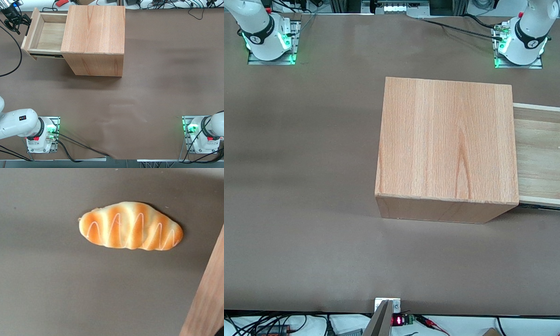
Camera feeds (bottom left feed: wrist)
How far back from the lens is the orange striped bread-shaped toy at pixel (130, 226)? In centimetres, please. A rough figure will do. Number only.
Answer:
32
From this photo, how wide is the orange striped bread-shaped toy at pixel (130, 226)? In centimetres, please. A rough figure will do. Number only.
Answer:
6
